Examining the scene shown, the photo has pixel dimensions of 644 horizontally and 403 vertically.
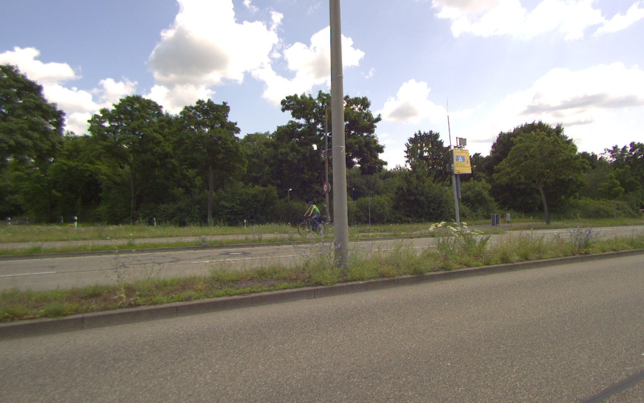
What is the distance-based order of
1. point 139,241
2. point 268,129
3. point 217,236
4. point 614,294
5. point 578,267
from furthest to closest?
point 268,129
point 217,236
point 139,241
point 578,267
point 614,294

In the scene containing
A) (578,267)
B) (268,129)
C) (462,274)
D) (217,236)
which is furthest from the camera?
(268,129)

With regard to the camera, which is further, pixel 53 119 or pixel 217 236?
pixel 53 119

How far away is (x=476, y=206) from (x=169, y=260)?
38.2 m

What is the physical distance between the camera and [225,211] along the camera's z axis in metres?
34.5

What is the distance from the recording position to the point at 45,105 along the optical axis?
1180 inches

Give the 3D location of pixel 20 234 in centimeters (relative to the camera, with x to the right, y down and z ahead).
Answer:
(-1223, 130, 1474)

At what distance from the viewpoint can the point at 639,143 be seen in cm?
4575

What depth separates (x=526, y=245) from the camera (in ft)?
29.7

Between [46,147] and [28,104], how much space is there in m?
4.62

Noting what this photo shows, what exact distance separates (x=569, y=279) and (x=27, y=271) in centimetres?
1134

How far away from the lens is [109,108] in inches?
1487

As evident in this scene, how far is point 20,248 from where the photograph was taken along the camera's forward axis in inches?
443

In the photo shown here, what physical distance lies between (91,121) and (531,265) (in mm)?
44003

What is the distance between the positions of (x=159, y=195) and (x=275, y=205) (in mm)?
14468

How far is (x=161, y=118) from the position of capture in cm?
4198

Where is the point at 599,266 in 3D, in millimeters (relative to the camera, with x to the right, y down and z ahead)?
(6620, 1495, 8407)

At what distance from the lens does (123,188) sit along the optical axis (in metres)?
43.2

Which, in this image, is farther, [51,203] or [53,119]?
[51,203]

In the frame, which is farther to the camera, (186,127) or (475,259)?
(186,127)

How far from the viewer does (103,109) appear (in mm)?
37329

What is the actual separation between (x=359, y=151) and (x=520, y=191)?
83.9 ft

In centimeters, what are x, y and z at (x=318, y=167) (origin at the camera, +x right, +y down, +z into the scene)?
(-28, -282, 3076)
